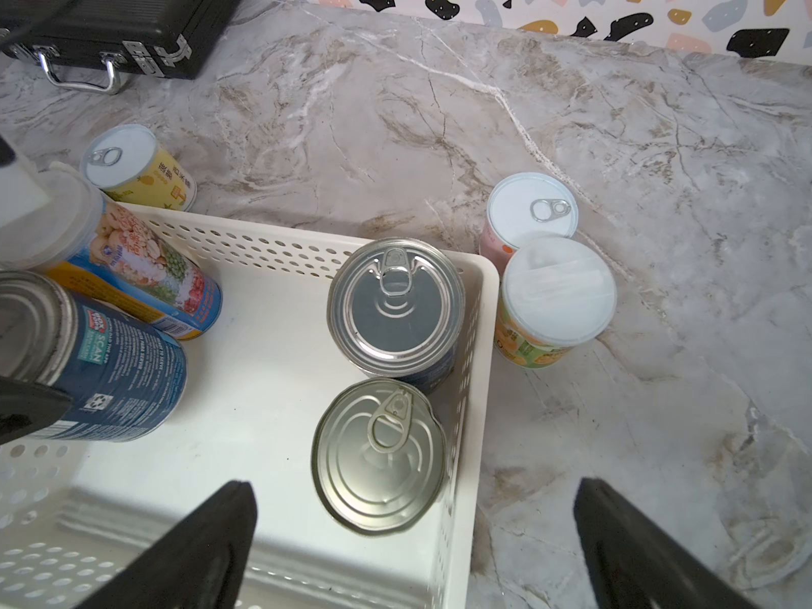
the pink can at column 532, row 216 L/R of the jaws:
right
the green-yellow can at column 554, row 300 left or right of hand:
right
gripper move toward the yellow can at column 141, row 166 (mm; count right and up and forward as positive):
[-268, 51, 283]
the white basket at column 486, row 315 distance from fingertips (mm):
149
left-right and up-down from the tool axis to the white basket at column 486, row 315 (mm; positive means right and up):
[45, -22]
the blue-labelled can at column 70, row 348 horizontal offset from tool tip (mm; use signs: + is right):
-189
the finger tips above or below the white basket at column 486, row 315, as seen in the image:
below
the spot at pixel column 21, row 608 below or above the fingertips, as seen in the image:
below
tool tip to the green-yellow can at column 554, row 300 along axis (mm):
146
